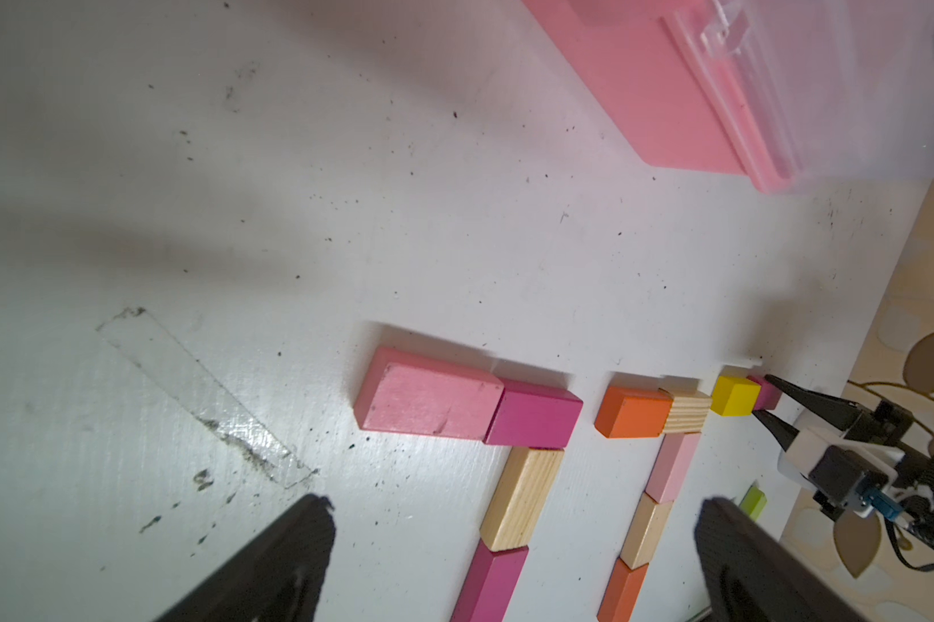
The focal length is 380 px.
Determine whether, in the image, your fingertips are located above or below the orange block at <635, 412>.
below
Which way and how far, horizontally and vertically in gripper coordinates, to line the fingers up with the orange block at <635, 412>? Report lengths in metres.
right: 0.079 / down: 0.091
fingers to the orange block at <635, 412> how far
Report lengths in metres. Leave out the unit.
0.179
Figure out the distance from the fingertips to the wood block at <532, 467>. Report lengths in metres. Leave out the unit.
0.123
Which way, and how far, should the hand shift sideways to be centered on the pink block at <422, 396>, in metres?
left: 0.040
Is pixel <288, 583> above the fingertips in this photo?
no
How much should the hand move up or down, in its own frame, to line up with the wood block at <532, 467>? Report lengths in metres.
down: 0.086
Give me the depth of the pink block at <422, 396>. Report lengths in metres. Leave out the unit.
0.159
